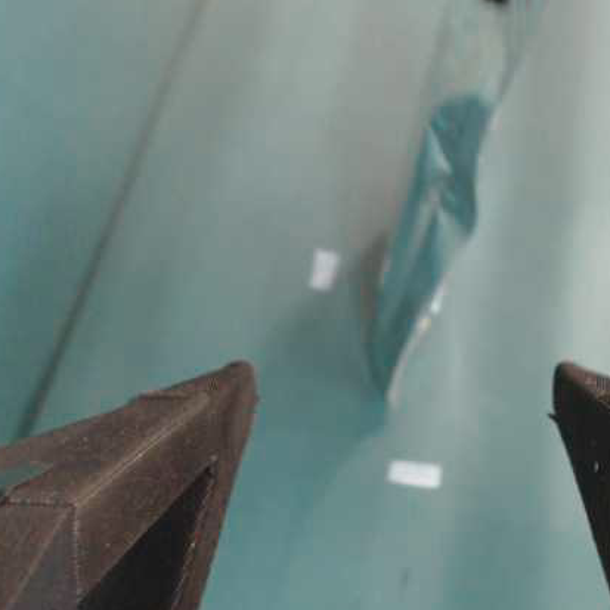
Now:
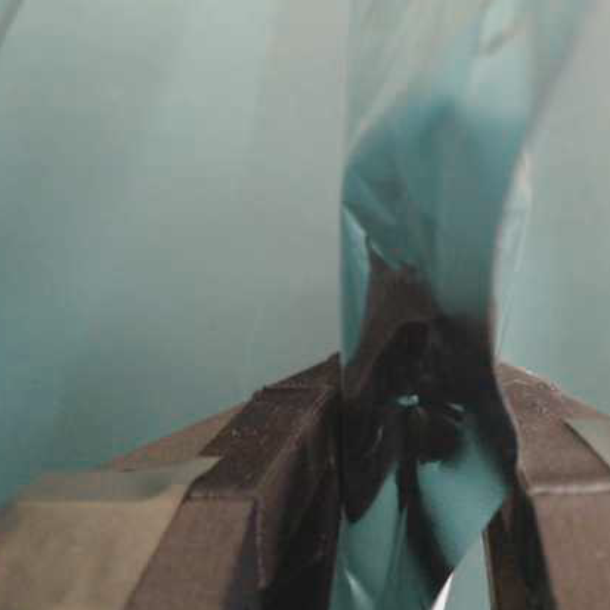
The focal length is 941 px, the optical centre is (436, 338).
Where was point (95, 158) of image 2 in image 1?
[308, 159]
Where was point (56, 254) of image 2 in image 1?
[291, 203]
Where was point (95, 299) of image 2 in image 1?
[310, 226]
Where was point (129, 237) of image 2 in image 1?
[326, 199]
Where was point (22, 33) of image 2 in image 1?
[269, 90]
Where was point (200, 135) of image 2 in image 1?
[361, 153]
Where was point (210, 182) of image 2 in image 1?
[366, 177]
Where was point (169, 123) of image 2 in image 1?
[345, 145]
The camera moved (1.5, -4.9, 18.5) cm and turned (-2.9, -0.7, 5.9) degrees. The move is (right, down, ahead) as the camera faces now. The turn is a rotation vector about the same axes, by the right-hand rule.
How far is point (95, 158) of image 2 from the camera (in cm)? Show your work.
Same point in image 1: (308, 159)
Lens distortion: small
With the camera's turn undone = (308, 159) rotated by (2.9, 0.7, -5.9) degrees = (298, 123)
Parallax in x = 298 - 95 = 203 px
Pixels from centre = 298 - 436 = -138 px
Depth = (focal length · move right - pixels from centre · move ahead) / parallax = (941 · 1.5 - (-138) · 18.5) / 203 = (1411.5 - (-2553)) / 203 = 3964.5 / 203 = 19.5 cm
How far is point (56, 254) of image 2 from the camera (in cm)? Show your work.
Same point in image 1: (291, 203)
Lens distortion: small
With the camera's turn undone = (291, 203) rotated by (2.9, 0.7, -5.9) degrees = (286, 170)
Parallax in x = 286 - 56 = 230 px
Pixels from centre = 286 - 436 = -150 px
Depth = (focal length · move right - pixels from centre · move ahead) / parallax = (941 · 1.5 - (-150) · 18.5) / 230 = (1411.5 - (-2775)) / 230 = 4186.5 / 230 = 18.2 cm
